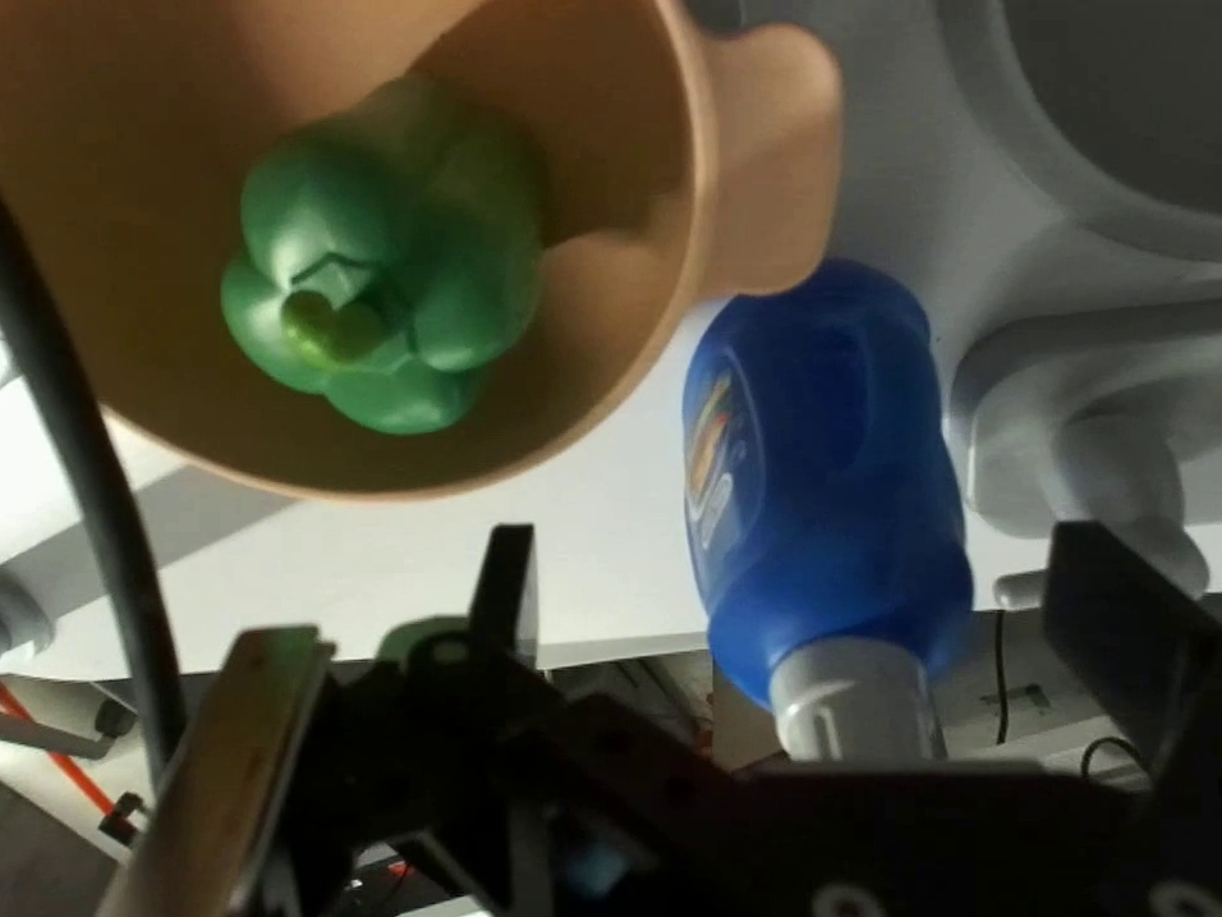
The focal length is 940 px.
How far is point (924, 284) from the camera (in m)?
0.220
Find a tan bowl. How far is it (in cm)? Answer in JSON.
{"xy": [120, 100], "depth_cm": 16.6}
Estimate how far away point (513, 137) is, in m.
0.168
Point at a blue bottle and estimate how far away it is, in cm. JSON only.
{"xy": [825, 509], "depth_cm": 15.9}
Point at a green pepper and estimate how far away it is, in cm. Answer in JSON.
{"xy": [381, 273], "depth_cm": 13.4}
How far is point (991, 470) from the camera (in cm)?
22.6
